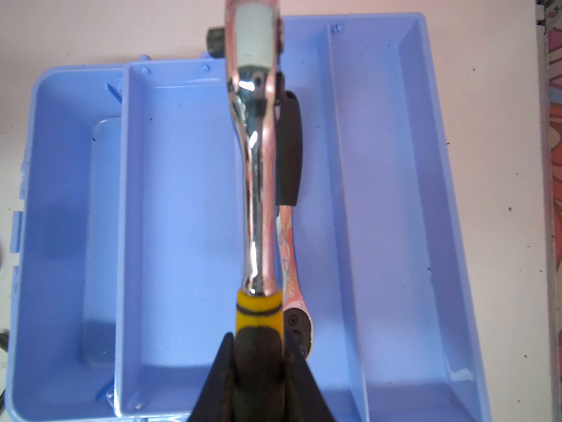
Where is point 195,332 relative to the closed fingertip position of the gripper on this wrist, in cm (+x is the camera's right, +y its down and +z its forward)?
(-5.2, 3.2, 7.3)

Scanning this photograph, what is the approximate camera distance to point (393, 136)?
0.169 m

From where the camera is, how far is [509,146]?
306mm

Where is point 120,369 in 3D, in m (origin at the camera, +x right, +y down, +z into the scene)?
(-0.100, 0.093, 0.137)

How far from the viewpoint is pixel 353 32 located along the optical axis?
0.163 meters

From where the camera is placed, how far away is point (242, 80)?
6.1 centimetres

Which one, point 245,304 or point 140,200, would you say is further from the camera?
point 140,200

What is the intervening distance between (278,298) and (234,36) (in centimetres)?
7.0

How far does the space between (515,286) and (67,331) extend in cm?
45.8

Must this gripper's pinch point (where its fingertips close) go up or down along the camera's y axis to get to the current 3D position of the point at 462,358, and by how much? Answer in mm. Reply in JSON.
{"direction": "down", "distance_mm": 26}

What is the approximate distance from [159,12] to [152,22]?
0.015 meters

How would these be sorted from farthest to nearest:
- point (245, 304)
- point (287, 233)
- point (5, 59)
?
point (5, 59)
point (287, 233)
point (245, 304)

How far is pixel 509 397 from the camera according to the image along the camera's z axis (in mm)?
265

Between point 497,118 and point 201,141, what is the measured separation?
1.137 feet

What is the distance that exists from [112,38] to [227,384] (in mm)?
373

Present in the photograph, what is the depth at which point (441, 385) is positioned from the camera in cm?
14.9

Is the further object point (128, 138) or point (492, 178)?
point (492, 178)

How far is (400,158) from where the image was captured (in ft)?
0.549

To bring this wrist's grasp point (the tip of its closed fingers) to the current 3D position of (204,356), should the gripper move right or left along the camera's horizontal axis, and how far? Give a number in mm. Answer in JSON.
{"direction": "left", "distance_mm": 44}

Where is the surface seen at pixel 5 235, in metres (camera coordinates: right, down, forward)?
(-0.302, 0.025, 0.226)

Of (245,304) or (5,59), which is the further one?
(5,59)

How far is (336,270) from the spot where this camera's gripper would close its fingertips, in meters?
0.075

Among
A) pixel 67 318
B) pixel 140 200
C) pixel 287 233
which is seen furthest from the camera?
pixel 67 318

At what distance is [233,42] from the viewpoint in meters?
0.059

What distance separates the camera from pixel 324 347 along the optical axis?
145mm

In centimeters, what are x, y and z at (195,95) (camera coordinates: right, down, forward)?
(-7.2, -9.0, 19.0)

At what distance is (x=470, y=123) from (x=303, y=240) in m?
0.283
